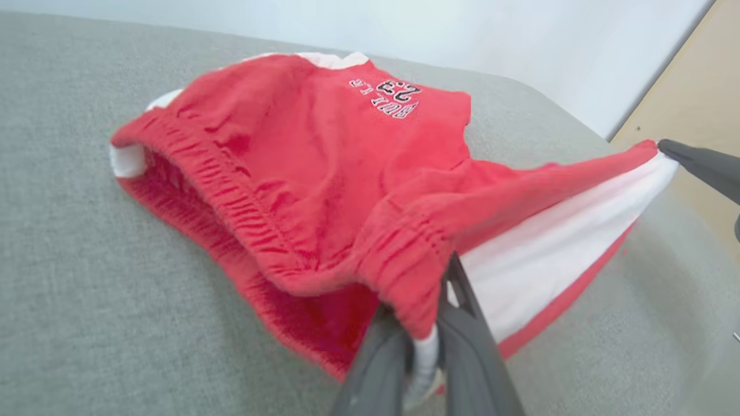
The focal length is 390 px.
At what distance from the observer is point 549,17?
81.5 centimetres

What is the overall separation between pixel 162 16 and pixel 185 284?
0.476m

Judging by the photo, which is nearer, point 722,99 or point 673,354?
point 673,354

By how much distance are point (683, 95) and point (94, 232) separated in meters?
1.413

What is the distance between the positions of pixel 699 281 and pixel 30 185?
54.9 cm

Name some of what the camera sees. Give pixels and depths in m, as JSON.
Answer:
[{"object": "gathered elastic waistband", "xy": [231, 183], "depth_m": 0.180}]

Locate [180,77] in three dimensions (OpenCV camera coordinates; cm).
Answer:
(-13.5, -9.3, 30.0)

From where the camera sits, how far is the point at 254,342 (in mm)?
167

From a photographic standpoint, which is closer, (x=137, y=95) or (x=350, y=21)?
(x=137, y=95)

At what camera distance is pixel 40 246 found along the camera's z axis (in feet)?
0.553

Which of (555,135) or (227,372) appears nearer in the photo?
(227,372)

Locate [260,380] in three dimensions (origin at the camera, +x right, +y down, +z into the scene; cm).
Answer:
(-4.5, 7.2, 15.7)

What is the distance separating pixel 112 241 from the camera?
18.0 cm

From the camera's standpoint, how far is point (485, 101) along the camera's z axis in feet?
1.727

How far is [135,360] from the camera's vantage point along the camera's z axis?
148mm

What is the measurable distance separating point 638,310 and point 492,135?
24.1cm

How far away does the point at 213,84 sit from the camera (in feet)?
0.742

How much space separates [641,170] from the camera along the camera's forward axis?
0.270 metres
